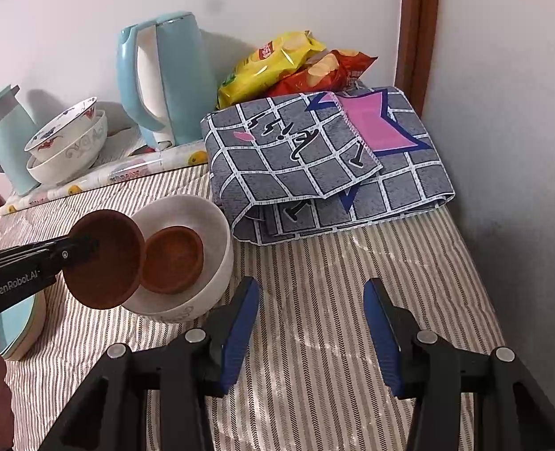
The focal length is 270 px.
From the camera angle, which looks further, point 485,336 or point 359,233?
point 359,233

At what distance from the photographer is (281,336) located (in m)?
0.221

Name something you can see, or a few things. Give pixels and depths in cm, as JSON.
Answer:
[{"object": "white bowl", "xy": [199, 223], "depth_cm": 25.6}, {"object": "brown saucer", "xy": [106, 259], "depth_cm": 17.4}]

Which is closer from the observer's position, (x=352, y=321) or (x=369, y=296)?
(x=369, y=296)

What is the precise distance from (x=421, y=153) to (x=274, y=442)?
0.320m

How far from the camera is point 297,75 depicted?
1.128ft

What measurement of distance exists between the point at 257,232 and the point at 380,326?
20.3cm

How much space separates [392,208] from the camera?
0.884 feet

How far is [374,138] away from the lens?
290 millimetres

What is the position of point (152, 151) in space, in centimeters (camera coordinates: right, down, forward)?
(-21.4, -12.2, 41.6)

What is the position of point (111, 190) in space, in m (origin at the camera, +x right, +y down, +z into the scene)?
(-0.265, -0.052, 0.374)

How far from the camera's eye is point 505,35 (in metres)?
0.187

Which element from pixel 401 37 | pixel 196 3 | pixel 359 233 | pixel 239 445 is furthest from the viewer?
pixel 401 37

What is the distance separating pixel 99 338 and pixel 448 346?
308 millimetres

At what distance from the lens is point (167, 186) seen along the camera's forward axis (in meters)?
0.358

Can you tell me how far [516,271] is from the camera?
0.882ft

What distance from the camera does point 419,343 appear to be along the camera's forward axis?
2.73 inches

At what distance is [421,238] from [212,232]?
0.211 metres
